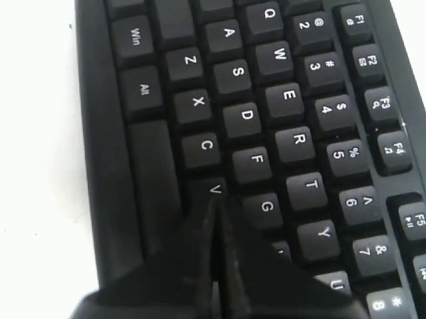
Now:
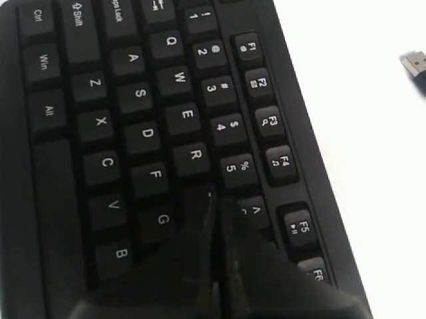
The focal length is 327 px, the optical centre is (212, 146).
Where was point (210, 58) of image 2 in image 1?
[313, 32]
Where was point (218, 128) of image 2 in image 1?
[323, 111]
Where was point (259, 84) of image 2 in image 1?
[369, 62]
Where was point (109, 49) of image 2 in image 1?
[203, 23]
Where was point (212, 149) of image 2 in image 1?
[316, 134]
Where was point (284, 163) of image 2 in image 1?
[398, 151]
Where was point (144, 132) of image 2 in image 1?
[244, 114]
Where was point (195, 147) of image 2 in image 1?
[298, 131]
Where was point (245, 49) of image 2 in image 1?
[352, 22]
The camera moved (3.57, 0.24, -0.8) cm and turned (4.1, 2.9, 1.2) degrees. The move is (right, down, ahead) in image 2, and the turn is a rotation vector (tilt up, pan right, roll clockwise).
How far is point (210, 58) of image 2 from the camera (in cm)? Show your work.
Match in image 1: (313, 32)
Lens distortion: small
Corrected for the turn = (313, 32) rotated by (-4.1, -2.9, -1.2) degrees = (291, 57)
Shift in x = 291 − 210 = 81 px
Pixels from centre = 291 − 212 = 79 px
Depth = (focal length × move right − pixels from centre × move ahead) / shift = (327 × 3.57 − 79 × (-0.8)) / 81 = (1167.39 − (-63.2)) / 81 = 1230.59 / 81 = 15.2 cm
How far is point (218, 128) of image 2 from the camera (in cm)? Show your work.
Match in image 1: (323, 111)
Lens distortion: small
Corrected for the turn = (323, 111) rotated by (-4.1, -2.9, -1.2) degrees = (304, 133)
Shift in x = 304 − 218 = 86 px
Pixels from centre = 304 − 212 = 92 px
Depth = (focal length × move right − pixels from centre × move ahead) / shift = (327 × 3.57 − 92 × (-0.8)) / 86 = (1167.39 − (-73.6)) / 86 = 1240.99 / 86 = 14.4 cm
